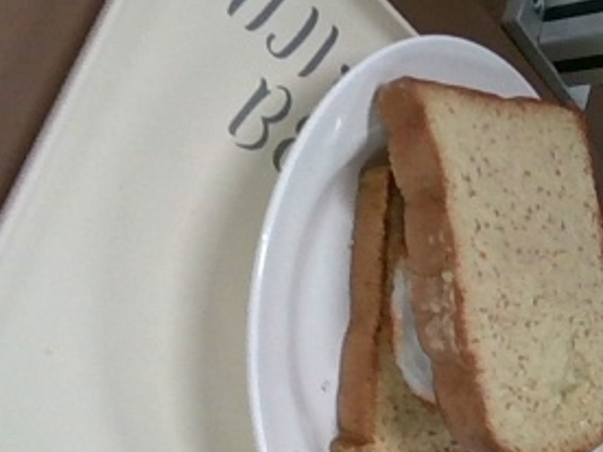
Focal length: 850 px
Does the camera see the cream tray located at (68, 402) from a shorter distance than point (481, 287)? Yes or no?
Yes
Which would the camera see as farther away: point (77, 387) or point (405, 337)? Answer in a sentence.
In terms of distance to the camera, between point (77, 387) and point (405, 337) the larger belongs to point (405, 337).
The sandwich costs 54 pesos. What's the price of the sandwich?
54 pesos
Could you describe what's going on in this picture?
Slices of bread with brown crusts rest on a white plate, with something white tucked between them. The plate sits on a cream tray with dark lettering, and a brown surface shows around it.
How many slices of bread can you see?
There are two slices of bread.
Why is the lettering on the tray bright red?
It isn't red; it's dark grey.
